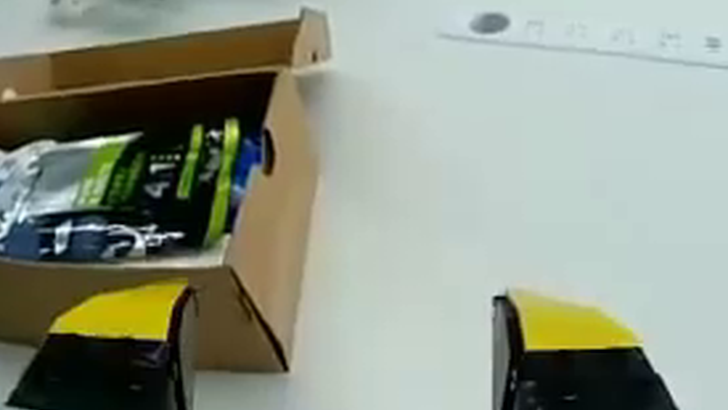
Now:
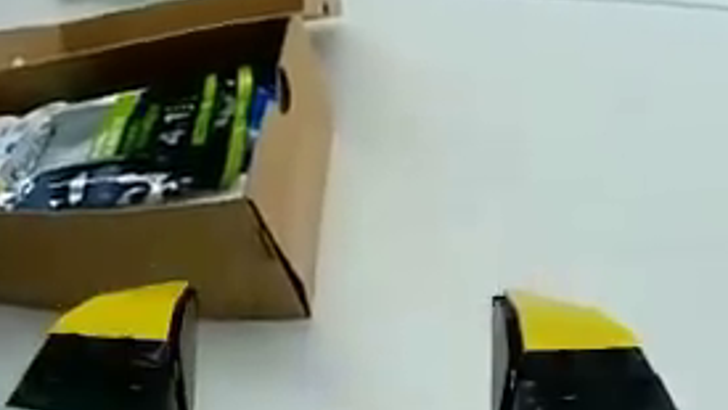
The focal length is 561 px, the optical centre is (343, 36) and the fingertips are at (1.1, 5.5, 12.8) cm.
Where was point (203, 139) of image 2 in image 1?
[188, 193]
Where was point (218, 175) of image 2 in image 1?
[201, 233]
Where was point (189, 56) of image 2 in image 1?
[176, 100]
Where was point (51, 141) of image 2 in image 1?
[38, 182]
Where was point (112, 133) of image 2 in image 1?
[98, 180]
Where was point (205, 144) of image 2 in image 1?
[189, 198]
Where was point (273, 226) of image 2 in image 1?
[254, 291]
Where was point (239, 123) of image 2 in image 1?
[224, 178]
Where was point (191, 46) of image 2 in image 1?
[179, 91]
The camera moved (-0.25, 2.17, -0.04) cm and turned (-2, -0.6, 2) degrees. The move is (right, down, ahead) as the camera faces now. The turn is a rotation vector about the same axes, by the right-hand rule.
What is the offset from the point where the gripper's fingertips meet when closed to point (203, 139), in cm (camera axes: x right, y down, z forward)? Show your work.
Same point in image 1: (188, 193)
Lens distortion: too large to triangulate
Depth ~ 28.8 cm
Right of the camera ~ -7.4 cm
Down from the camera ~ 5.5 cm
From the fingertips = (right, down, depth) - fingertips = (-7.4, 5.5, 28.8) - (1.1, 5.5, 12.8) = (-8.5, 0.0, 16.0) cm
Between the fingers? no
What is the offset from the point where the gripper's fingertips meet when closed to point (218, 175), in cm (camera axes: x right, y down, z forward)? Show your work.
Same point in image 1: (201, 233)
Lens distortion: too large to triangulate
Depth ~ 25.7 cm
Right of the camera ~ -5.9 cm
Down from the camera ~ 6.6 cm
From the fingertips = (right, down, depth) - fingertips = (-5.9, 6.6, 25.7) - (1.1, 5.5, 12.8) = (-7.0, 1.1, 12.9) cm
Between the fingers? no
